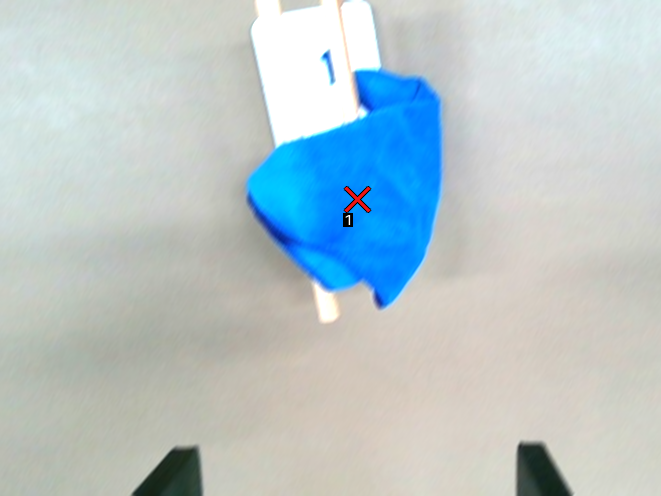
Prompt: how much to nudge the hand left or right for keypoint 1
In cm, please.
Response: left by 1.8

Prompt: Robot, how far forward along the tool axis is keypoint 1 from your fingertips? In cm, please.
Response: 23.8

